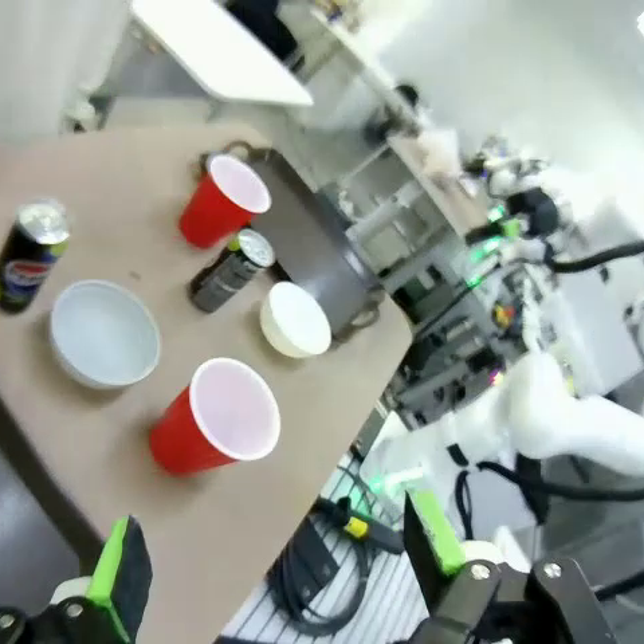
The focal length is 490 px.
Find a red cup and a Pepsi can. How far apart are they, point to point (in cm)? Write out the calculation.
Red cup: at (218, 416), depth: about 46.3 cm
Pepsi can: at (30, 255), depth: about 37.5 cm
Offset across the image: about 21.1 cm
Depth offset = 46.3 - 37.5 = 8.8 cm
Straight-line distance = sqrt(offset across the image^2 + depth offset^2) = sqrt(21.1^2 + 8.8^2) = 22.9 cm
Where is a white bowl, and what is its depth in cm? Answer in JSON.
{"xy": [103, 332], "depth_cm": 49.5}
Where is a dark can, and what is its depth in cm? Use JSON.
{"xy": [231, 269], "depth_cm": 55.4}
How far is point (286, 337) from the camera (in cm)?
62.6
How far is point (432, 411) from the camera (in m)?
2.95
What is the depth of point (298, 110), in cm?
383.6
